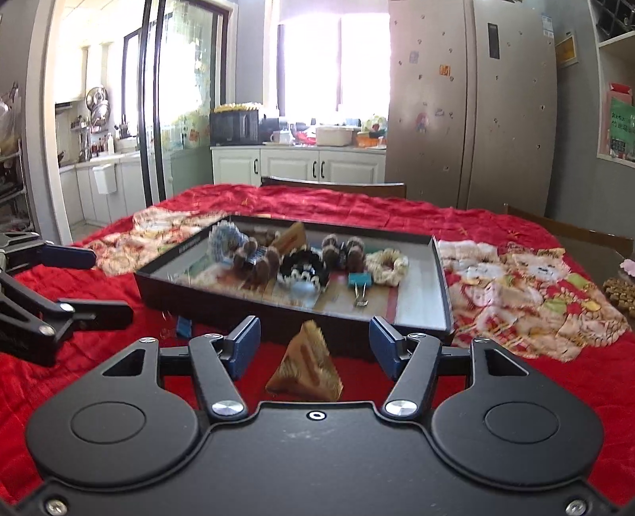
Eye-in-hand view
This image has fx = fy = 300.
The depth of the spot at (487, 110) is 116 centimetres.
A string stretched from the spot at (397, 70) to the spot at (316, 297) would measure 137 centimetres.
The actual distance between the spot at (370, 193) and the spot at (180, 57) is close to 206 centimetres.
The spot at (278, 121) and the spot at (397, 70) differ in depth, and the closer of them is the spot at (397, 70).
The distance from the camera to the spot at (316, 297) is 32 centimetres.
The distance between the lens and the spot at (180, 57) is 179 centimetres.
